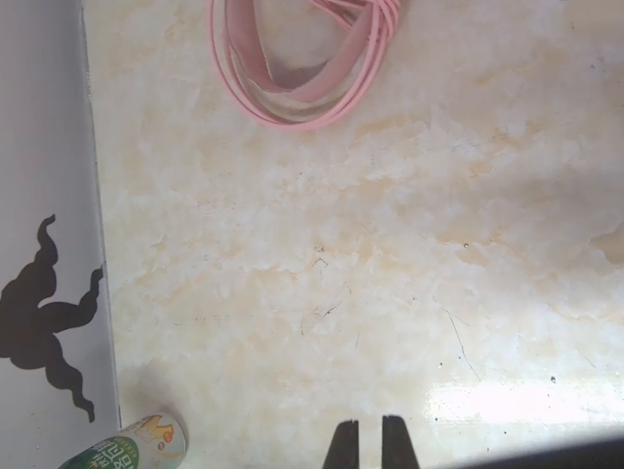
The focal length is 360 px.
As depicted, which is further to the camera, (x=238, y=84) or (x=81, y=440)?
(x=81, y=440)

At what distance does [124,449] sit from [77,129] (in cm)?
39.6

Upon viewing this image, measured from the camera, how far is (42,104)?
0.524 m

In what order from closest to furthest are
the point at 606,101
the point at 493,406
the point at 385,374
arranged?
the point at 606,101
the point at 493,406
the point at 385,374

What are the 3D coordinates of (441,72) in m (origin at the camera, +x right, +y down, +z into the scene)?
(0.118, -0.137, 0.316)

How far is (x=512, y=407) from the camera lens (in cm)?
29.2

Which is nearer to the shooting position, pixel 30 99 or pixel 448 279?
pixel 448 279

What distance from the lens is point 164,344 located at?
0.456 meters

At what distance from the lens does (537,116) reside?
281mm

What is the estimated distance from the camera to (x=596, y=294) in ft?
0.864

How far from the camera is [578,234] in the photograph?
0.269 meters

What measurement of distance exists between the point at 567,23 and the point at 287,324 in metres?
0.359

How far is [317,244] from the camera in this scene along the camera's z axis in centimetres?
37.1

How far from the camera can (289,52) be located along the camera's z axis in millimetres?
382

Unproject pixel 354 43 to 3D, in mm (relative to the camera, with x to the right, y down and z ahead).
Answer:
(37, -147, 300)

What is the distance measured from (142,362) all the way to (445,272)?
0.373 metres

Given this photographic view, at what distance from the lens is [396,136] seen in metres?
0.334

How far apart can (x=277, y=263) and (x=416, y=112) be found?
7.78 inches

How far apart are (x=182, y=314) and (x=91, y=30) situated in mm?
351

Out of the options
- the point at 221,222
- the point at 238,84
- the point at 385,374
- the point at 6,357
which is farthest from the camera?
the point at 6,357

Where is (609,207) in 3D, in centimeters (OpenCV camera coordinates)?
(23.7, -2.0, 25.9)

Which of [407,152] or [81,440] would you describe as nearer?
[407,152]

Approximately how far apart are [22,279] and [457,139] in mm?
515
